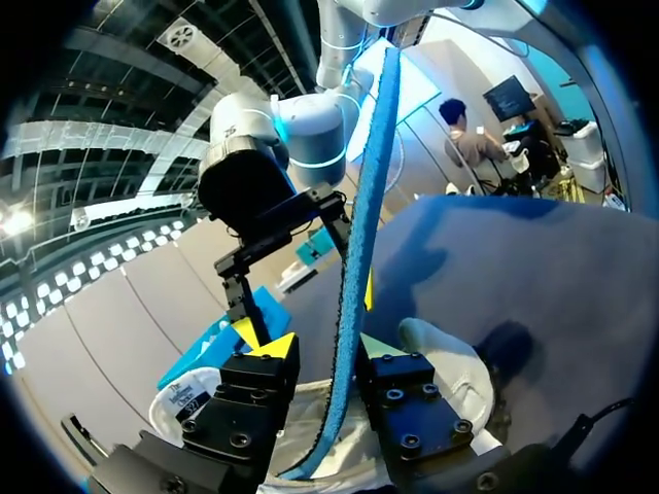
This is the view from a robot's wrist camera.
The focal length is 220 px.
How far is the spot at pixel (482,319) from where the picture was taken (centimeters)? 18.7 centimeters
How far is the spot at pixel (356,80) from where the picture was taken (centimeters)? 45.9 centimeters
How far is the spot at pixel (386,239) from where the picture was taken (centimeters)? 71.3 centimeters
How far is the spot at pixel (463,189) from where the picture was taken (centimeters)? 171.1 centimeters
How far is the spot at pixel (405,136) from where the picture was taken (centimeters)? 172.9 centimeters
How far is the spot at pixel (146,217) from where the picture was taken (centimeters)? 524.6 centimeters
